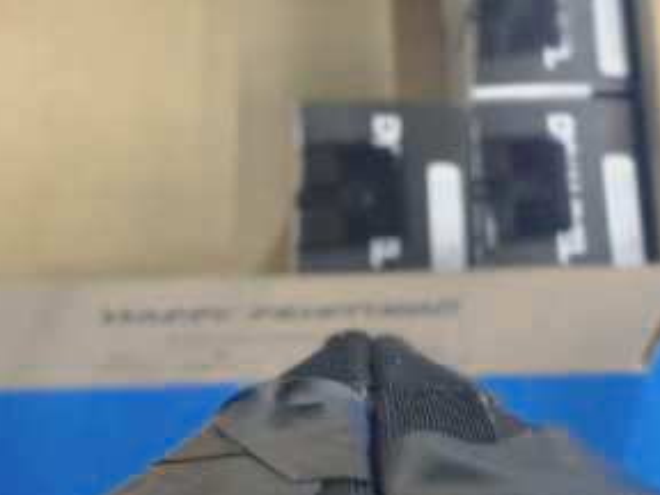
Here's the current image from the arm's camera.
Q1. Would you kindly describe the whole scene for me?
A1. A dark gripper points towards an open cardboard box that has blurry printed lettering along its near edge. Several black boxes with white markings sit on the right side inside it, while the left side looks empty. A bright blue surface is visible in front of the cardboard box.

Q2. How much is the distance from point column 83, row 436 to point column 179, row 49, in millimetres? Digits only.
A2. 138

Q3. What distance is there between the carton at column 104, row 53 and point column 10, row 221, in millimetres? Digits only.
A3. 68

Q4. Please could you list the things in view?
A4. In view are a dark gripper, an open cardboard box, several black boxes with white markings, and a blue surface.

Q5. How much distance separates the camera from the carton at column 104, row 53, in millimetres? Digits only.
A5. 488

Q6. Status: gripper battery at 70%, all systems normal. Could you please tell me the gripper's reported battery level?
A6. It is 70%.

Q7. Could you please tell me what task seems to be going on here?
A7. The gripper appears to be packing dark boxes into a cardboard box or picking them out of it.

